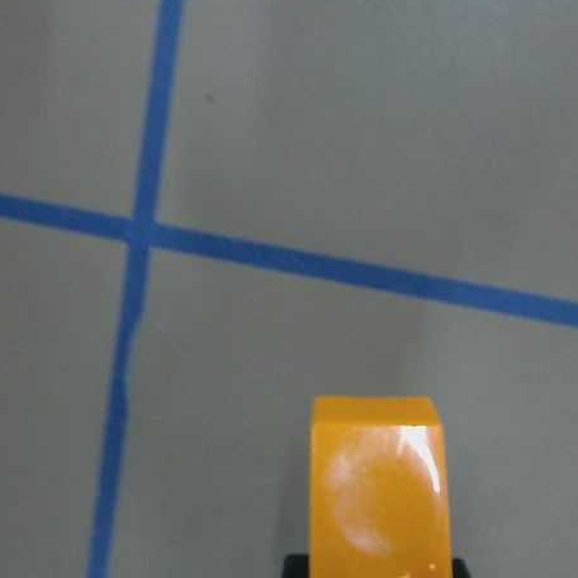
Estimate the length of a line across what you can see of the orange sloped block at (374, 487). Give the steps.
Actual size ≈ 3.1 cm
Edges: (311, 487), (446, 487)
Size in pixels = 446 - 311 = 135 px
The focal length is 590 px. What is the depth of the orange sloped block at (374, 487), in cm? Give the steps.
Distance from the camera = focal length × actual size / size in pixels = 590 × 3.1 / 135 = 13.5 cm
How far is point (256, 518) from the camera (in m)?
0.259
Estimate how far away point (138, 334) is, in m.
0.255
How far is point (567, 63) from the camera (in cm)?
23.2
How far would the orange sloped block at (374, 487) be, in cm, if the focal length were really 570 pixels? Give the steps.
Distance from the camera = focal length × actual size / size in pixels = 570 × 3.1 / 135 = 13.1 cm
